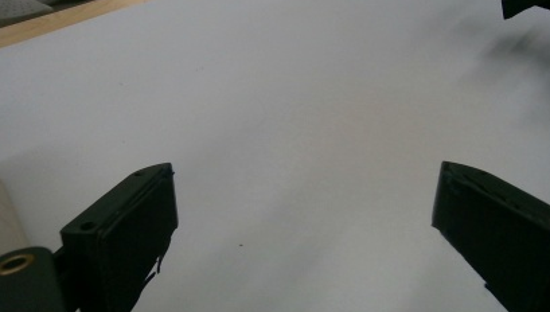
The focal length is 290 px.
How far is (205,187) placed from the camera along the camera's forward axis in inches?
8.45

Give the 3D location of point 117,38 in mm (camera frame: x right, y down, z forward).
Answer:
(-182, -136, 336)

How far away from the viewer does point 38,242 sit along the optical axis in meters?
0.19

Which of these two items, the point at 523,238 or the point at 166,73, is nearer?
the point at 523,238

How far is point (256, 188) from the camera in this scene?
0.705 ft

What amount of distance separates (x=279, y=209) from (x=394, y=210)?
0.268 ft

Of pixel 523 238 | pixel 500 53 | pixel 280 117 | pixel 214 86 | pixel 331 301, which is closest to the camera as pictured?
pixel 523 238

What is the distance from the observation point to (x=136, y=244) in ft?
0.23

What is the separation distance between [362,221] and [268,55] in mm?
207

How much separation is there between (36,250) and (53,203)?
17.9cm

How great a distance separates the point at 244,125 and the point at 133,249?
190 mm

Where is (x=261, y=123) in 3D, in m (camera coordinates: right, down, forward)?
(-0.012, -0.029, 0.256)

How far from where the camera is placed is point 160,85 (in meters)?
0.28

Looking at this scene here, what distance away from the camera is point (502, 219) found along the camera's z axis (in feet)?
0.23

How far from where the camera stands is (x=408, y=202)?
0.21 metres

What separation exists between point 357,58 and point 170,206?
289 millimetres

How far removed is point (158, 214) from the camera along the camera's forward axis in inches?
3.22

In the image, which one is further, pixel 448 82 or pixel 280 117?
pixel 448 82

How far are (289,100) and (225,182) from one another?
106mm

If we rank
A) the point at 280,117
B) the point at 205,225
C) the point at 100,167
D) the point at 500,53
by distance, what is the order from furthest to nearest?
the point at 500,53 > the point at 280,117 > the point at 100,167 > the point at 205,225

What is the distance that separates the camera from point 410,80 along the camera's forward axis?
0.982 ft

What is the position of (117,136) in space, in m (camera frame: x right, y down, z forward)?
(-0.132, -0.016, 0.244)

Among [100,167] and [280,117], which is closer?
[100,167]
